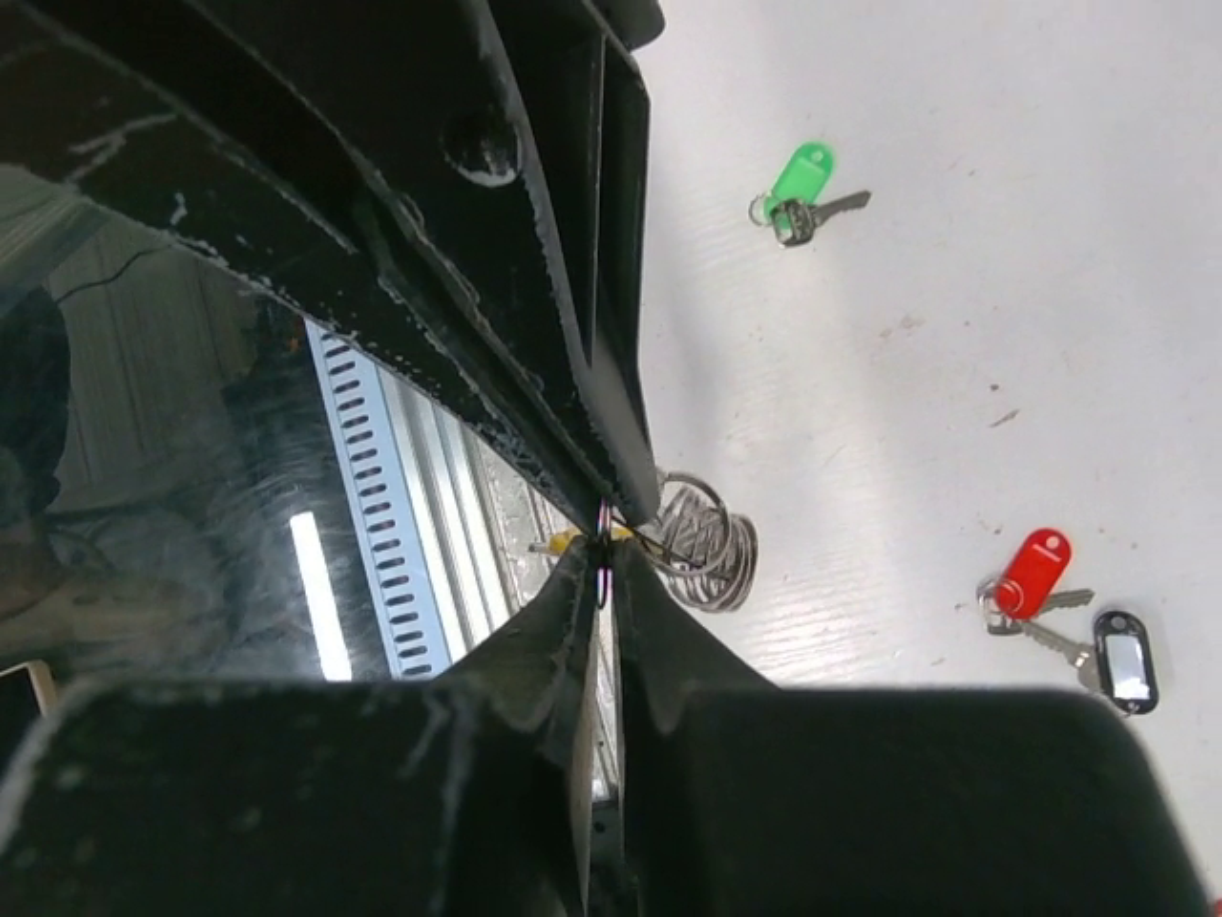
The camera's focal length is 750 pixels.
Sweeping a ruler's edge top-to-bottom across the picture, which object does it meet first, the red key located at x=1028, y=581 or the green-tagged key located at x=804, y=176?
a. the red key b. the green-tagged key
b. the green-tagged key
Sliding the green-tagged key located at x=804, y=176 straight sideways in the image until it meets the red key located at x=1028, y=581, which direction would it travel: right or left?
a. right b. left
a. right
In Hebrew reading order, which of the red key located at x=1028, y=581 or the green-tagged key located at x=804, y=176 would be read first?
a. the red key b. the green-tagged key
a. the red key
